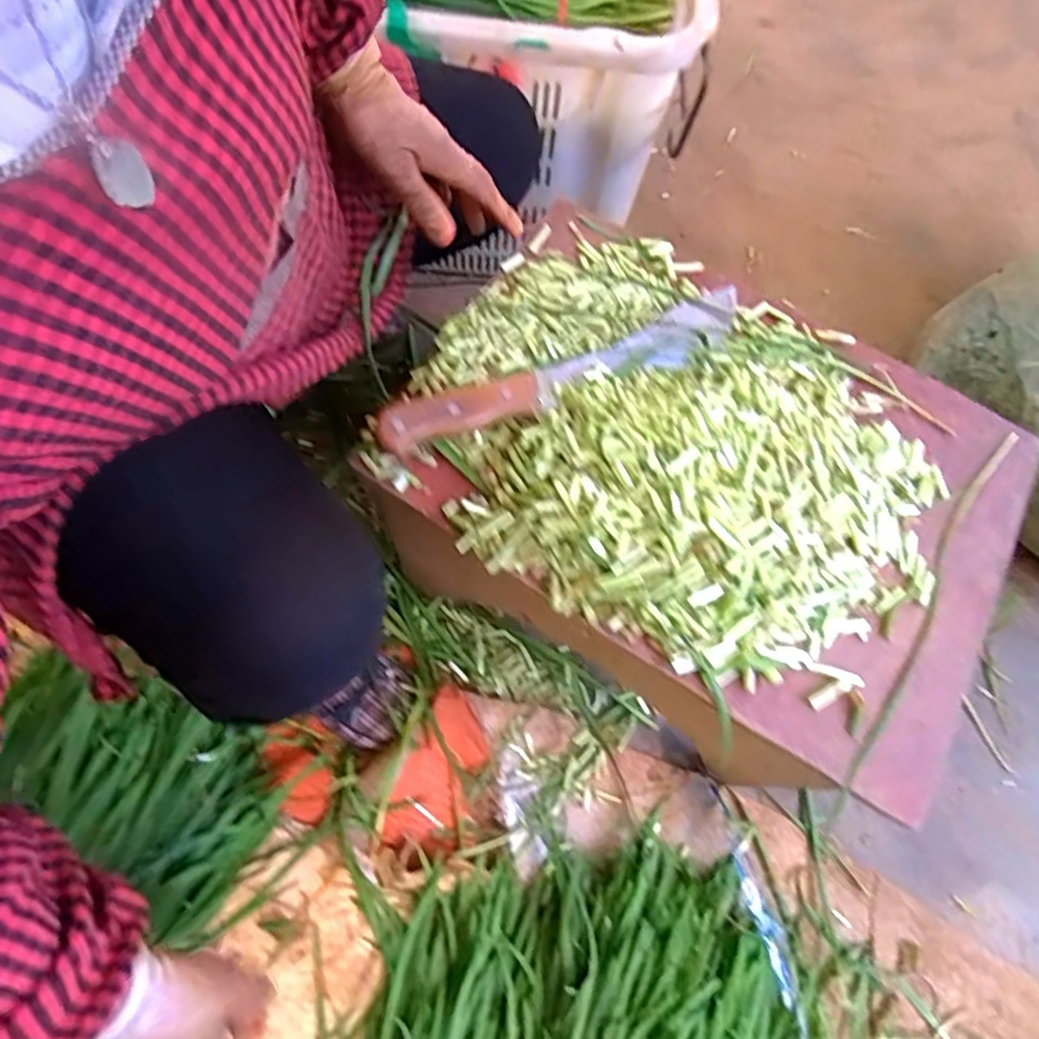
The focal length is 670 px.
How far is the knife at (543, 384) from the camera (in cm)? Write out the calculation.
Edge pixels: (377, 441), (734, 315)
Actual span parallel to the image plane ≈ 28.3 cm
Apparent span = √((734 - 377)² + (441 - 315)²) = 379 px
Depth = focal length × actual span / apparent span = 670 × 28.3 / 379 = 50.0 cm
